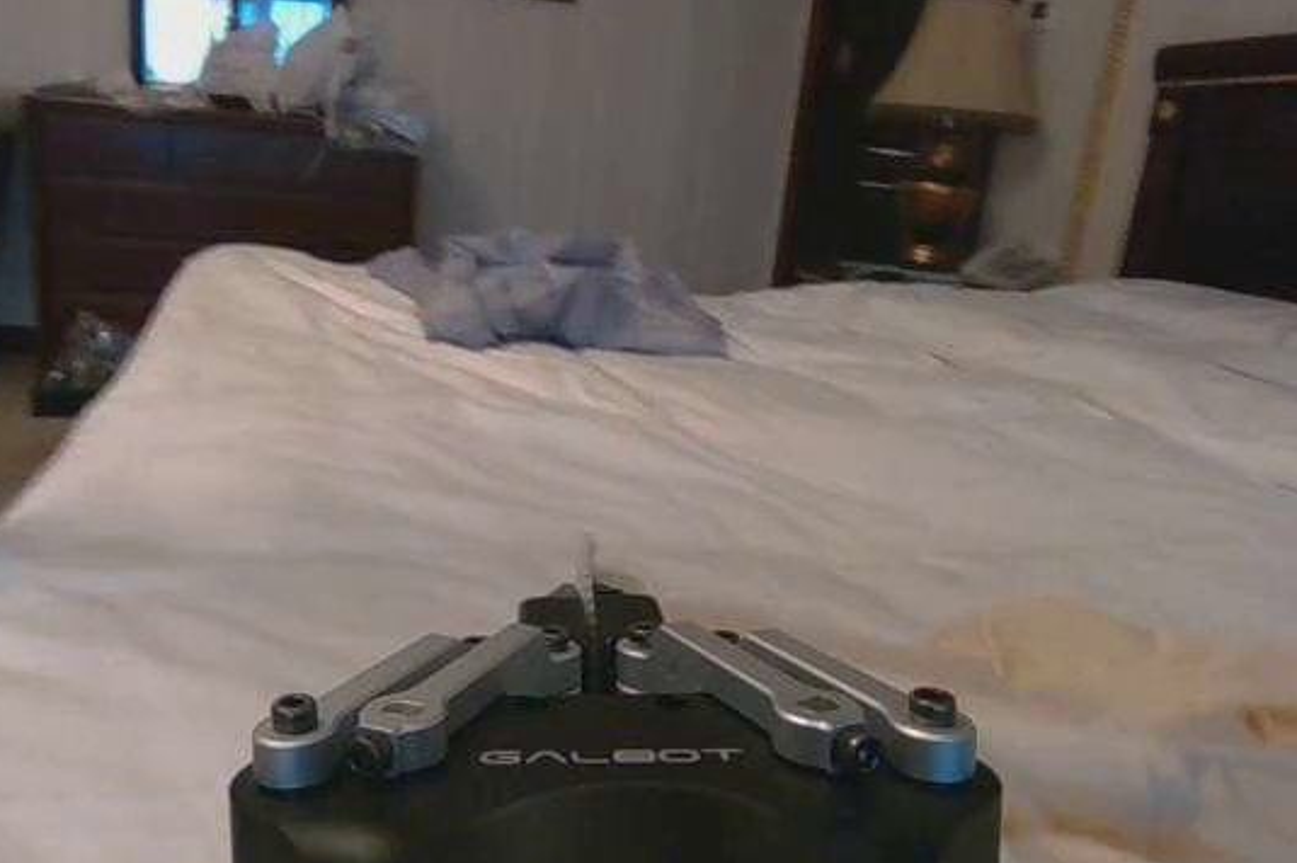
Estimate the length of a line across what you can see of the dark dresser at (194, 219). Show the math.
True size ≈ 113.7 cm
Edge pixels: (38, 229), (413, 207)
Apparent size = √((413 - 38)² + (229 - 207)²) = 376 px
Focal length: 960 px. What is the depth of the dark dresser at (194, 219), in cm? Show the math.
Depth = focal length · true size / apparent size = 960 · 113.7 / 376 = 290.3 cm
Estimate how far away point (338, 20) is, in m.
3.072
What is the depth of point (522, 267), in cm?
121.6
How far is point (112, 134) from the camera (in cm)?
283.8
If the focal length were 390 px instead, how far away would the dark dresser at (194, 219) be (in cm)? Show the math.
Depth = focal length · true size / apparent size = 390 · 113.7 / 376 = 117.9 cm
